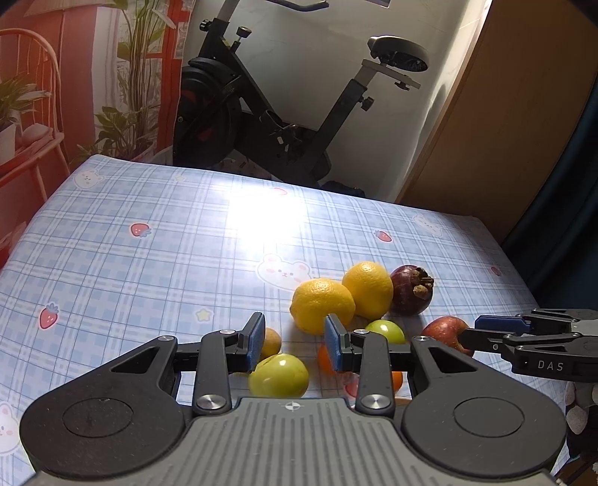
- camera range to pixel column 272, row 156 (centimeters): 107
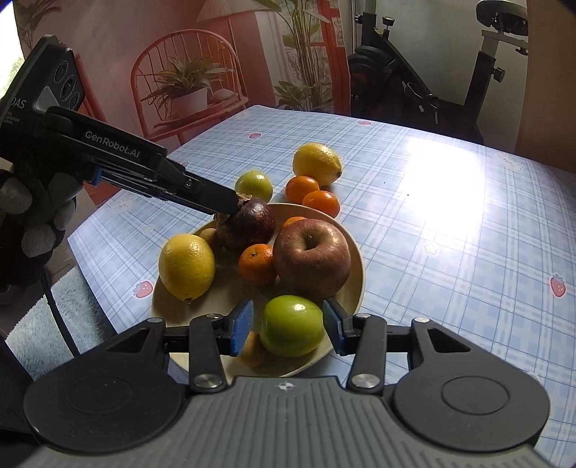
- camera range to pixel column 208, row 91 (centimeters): 85
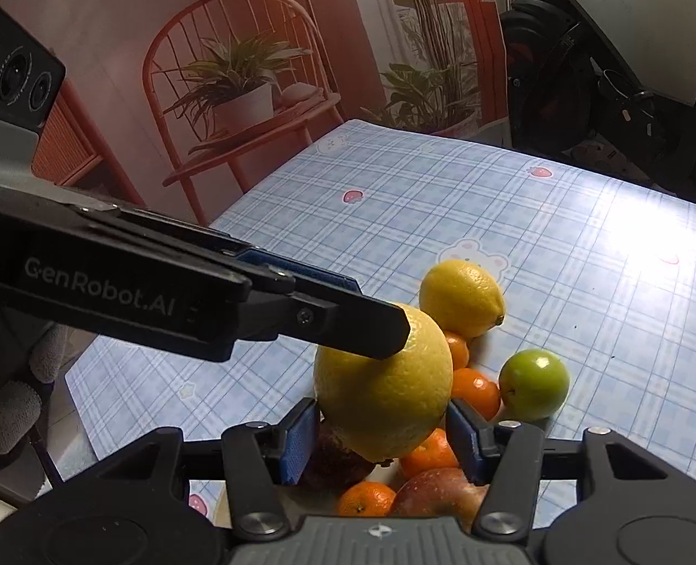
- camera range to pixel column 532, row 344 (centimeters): 27
